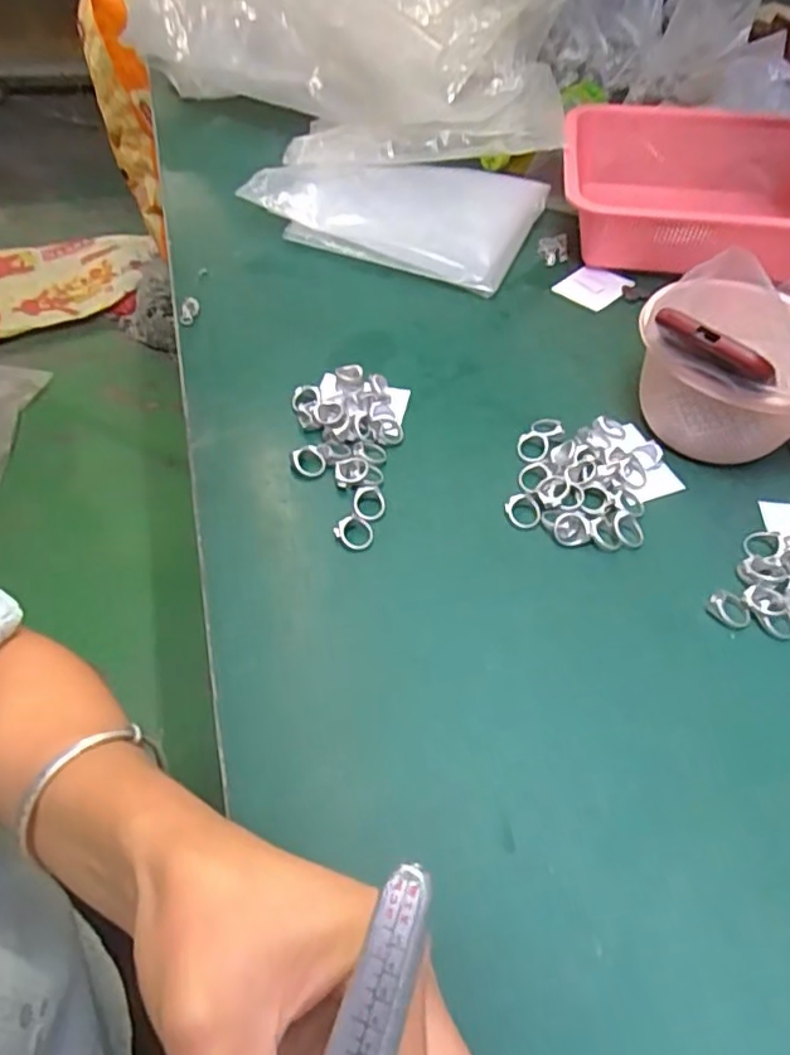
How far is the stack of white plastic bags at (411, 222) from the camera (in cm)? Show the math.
Endpoints: (263, 169), (524, 244)
True span ≈ 27.9 cm
Span in pixels = √((524 - 263)² + (244 - 169)²) = 272 px
Focal length ≈ 700 px
Distance from the camera = focal length · true span / span in pixels = 700 · 27.9 / 272 = 71.8 cm
